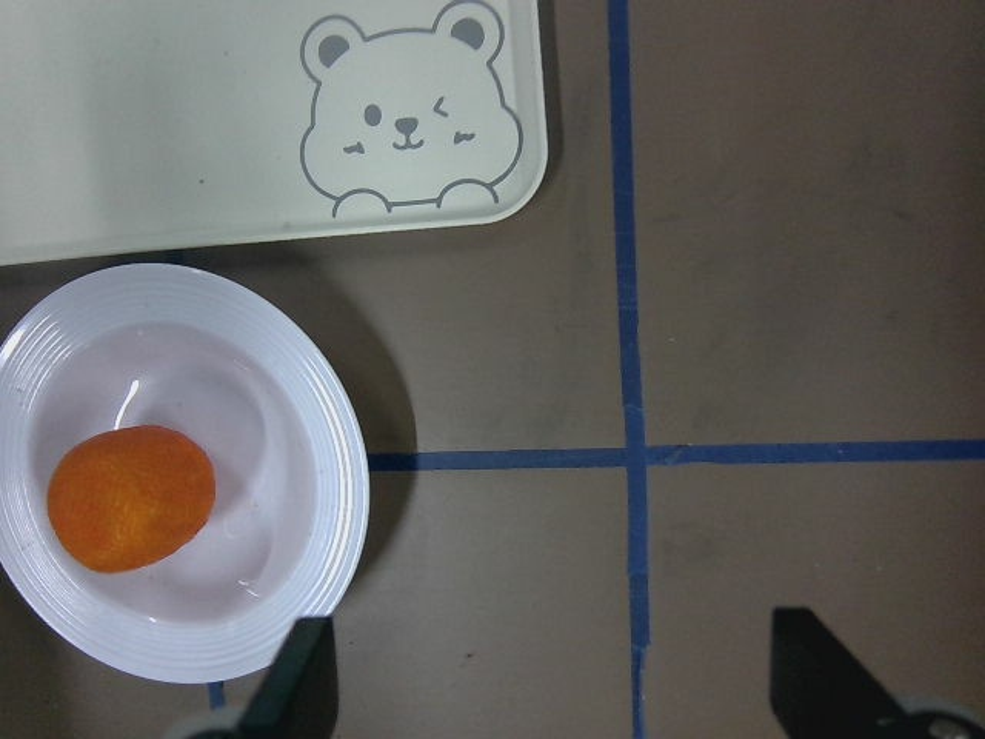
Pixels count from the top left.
<question>Suppose the plate at (x=165, y=345) and a cup placed at the exact middle of the image trade positions. Which way does the plate at (x=165, y=345) travel, left or right?</question>
<answer>right</answer>
<question>Which way should the orange at (x=131, y=493) be pushed to move it toward the nearest side edge of the photo, left or right?</question>
<answer>left</answer>
<question>Relative to the orange at (x=131, y=493), is steering to the left a move toward or away from it?</question>
<answer>toward</answer>
